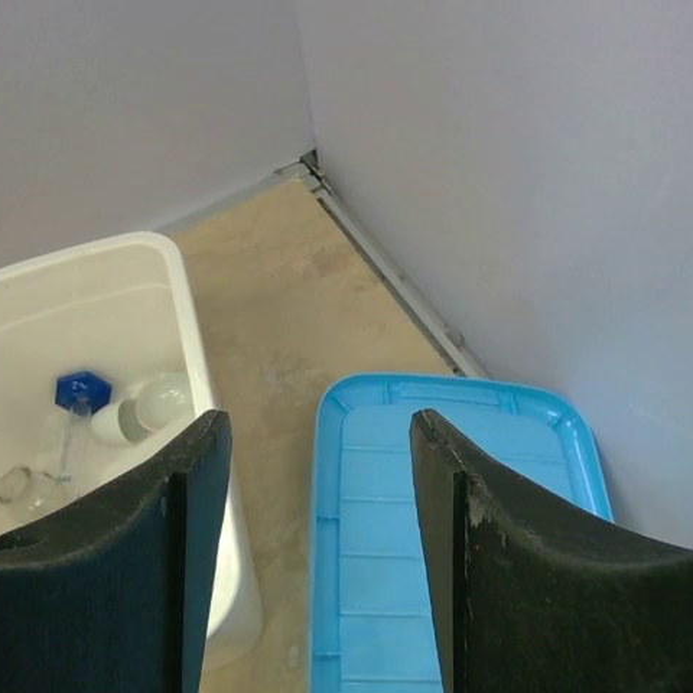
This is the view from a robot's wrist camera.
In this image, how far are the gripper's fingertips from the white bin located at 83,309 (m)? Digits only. 0.449
